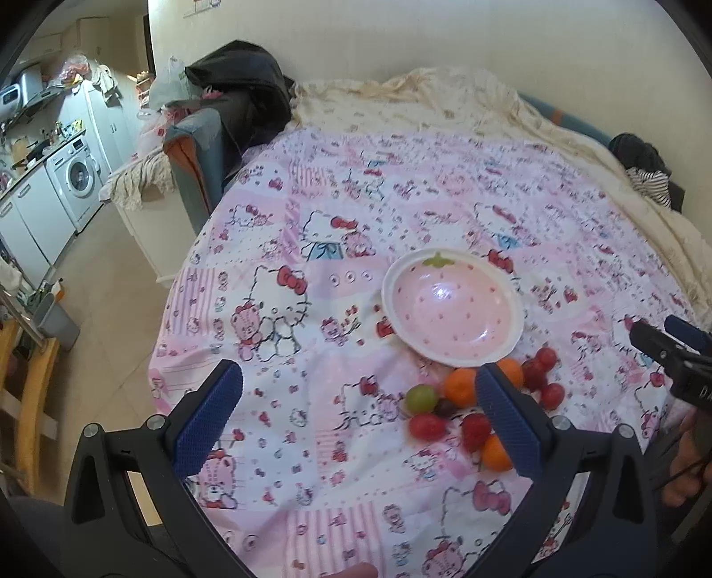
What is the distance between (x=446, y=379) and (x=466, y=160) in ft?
1.956

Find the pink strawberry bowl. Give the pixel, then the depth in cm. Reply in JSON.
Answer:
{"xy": [452, 306], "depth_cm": 36.4}

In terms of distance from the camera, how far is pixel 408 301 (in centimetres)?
36.4

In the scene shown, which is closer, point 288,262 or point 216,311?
point 216,311

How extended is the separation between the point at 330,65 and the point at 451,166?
3.758 ft

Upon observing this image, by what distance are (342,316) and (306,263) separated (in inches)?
3.56

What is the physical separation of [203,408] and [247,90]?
3.886ft

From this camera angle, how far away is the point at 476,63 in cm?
112.6

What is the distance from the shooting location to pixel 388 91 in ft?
3.801

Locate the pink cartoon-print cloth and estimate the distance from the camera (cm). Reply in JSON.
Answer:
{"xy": [311, 213], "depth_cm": 46.3}

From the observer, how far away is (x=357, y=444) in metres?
0.231

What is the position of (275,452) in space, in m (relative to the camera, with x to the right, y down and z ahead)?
(-0.077, 0.156, 0.213)

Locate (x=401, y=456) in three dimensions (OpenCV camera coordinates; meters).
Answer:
(0.042, 0.164, 0.224)

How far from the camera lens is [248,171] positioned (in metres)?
0.461

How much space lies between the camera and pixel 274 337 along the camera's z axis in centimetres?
31.4

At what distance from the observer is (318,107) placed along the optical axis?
101.4 centimetres

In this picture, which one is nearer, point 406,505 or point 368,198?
point 406,505

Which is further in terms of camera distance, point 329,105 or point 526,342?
point 329,105

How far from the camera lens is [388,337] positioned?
31.9cm
